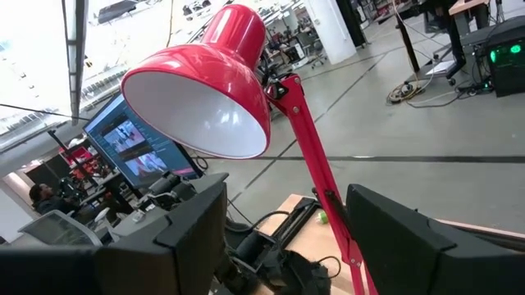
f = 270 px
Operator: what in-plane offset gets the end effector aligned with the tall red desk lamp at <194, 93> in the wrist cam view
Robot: 7.4 cm left and 1.9 cm up
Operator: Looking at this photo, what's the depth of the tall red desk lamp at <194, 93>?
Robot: Roughly 24.3 cm
